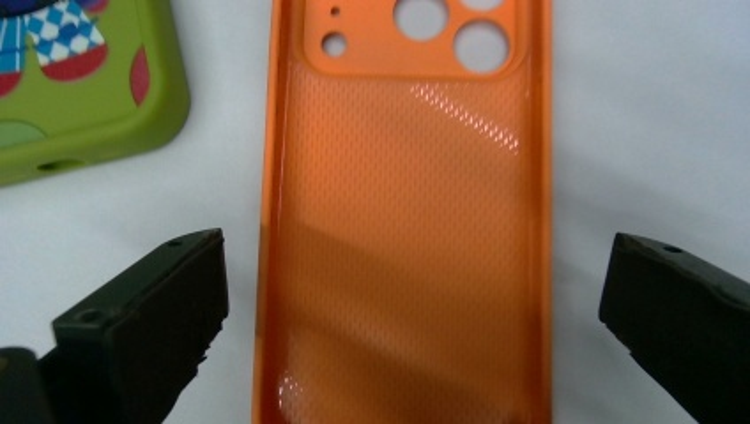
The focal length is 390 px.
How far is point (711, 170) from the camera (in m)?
0.103
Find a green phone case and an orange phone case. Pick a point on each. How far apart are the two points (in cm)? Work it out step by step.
Green phone case: at (80, 80), depth ≈ 10.4 cm
Orange phone case: at (402, 230), depth ≈ 10.6 cm
Gap across the image ≈ 9.7 cm
Depth gap = 10.6 − 10.4 = 0.2 cm
Distance = √(gap across the image² + depth gap²) = √(9.7² + 0.2²) = 9.7 cm
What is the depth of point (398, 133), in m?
0.108
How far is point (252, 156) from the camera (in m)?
0.111
